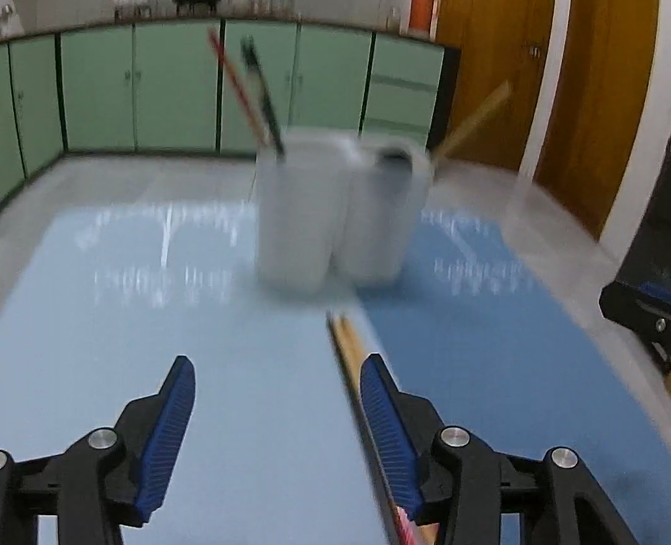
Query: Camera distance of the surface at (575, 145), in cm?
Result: The camera is 230.7 cm from the surface at (575, 145).
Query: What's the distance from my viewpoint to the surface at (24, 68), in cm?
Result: I'd say 119.0 cm.
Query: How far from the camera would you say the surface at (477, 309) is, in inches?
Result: Close to 14.5 in.
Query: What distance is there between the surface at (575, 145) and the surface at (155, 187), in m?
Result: I'd say 2.722 m.
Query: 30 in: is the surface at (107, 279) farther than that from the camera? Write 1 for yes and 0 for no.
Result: 0
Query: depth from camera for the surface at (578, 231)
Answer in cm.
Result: It's 203.8 cm away.
